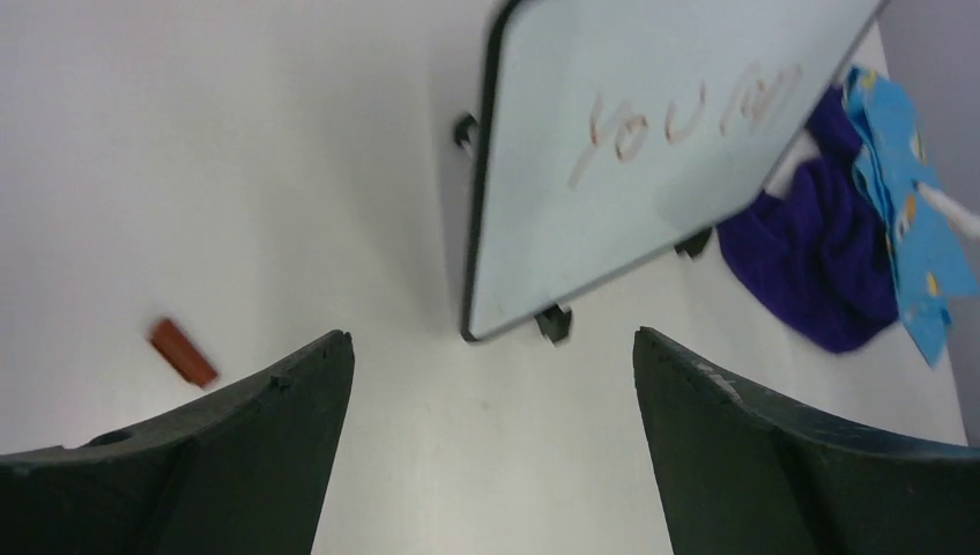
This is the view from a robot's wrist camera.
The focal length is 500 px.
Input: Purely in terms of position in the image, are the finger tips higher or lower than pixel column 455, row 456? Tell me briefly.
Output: The finger tips are higher in the image.
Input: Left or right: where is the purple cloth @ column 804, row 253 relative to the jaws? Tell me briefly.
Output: The answer is right.
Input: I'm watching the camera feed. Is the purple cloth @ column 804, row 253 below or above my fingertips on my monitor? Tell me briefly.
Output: The purple cloth @ column 804, row 253 appears above the fingertips in the image.
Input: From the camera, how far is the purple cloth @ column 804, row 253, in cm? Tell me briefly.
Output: 47.0 centimetres.
